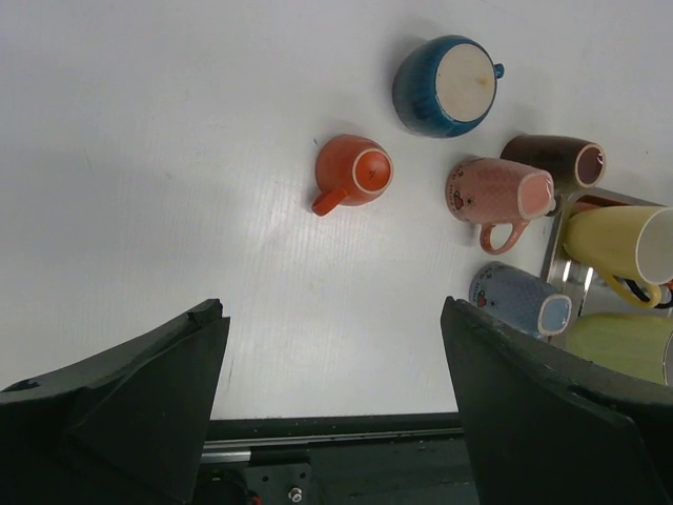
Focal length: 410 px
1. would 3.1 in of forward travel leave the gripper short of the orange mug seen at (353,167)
yes
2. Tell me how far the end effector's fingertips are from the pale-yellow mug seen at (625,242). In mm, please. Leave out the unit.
403
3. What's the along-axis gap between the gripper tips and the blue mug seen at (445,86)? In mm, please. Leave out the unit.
244
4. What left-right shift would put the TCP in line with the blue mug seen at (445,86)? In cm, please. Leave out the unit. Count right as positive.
8.9
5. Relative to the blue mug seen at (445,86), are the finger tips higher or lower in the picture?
lower
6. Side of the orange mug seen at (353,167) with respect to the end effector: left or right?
right
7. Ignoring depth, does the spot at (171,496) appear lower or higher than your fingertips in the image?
lower
